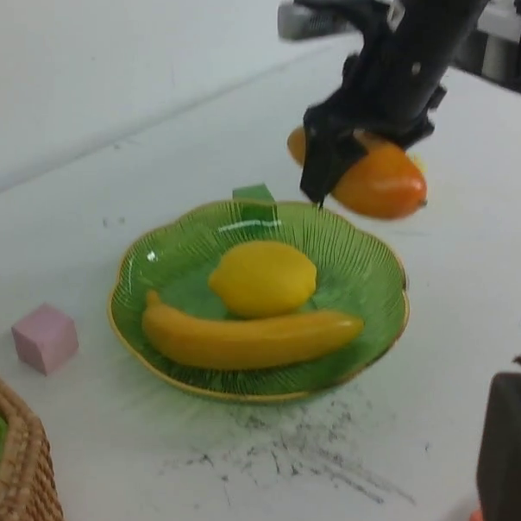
Question: Which one would leave less free room on a small plate if set down on it, the lemon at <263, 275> or the plate at <171, 258>?
Answer: the plate

Question: Scanned at equal distance, which of the lemon or the plate at <171, 258> would fill fewer pixels of a time-of-flight sensor's image?
Answer: the lemon

